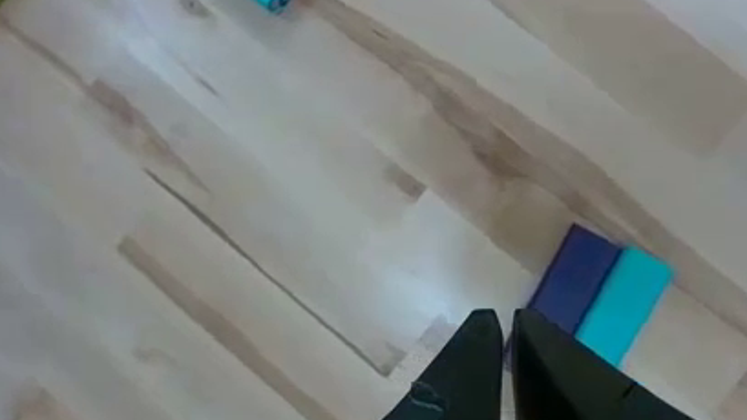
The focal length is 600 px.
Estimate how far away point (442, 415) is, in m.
0.067
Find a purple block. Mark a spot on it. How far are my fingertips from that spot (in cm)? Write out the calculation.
Where the fingertips would meet: pixel (517, 341), depth ≈ 10.9 cm
Purple block: pixel (565, 294), depth ≈ 27.3 cm
Forward = object depth - fingertip depth = 27.3 - 10.9 = 16.4 cm
Right of the fingertips ≈ 3.8 cm
Down from the fingertips ≈ 0.7 cm
Distance = √(forward² + right² + down²) = √(16.4² + 3.8² + 0.7²) = 16.8 cm
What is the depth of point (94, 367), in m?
0.318
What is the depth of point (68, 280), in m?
0.318
